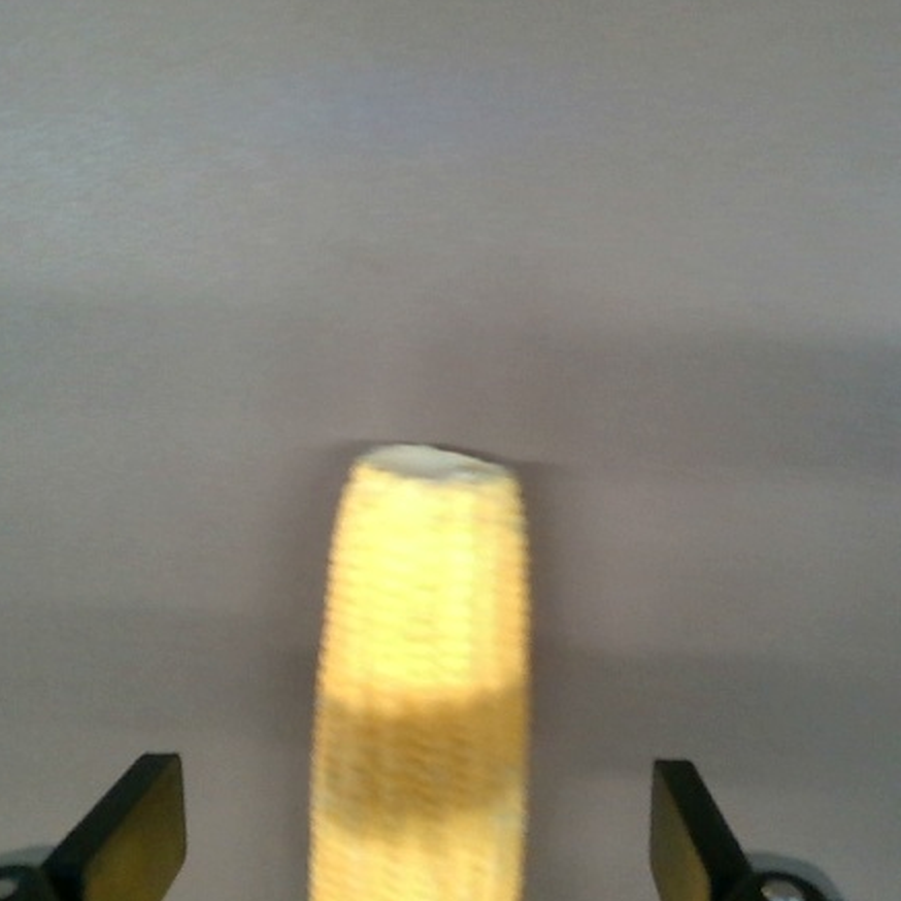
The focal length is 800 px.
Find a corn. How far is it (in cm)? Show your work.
Position in the image: (419, 751)
Opposite edges: (315, 712), (525, 716)
Size in the image = √((525 - 315)² + (716 - 712)²) = 210 px
Actual size ≈ 4.5 cm
Depth = focal length · actual size / size in the image = 800 · 4.5 / 210 = 17.1 cm
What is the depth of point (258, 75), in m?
0.170
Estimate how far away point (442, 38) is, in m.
0.166
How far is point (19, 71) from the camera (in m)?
0.172
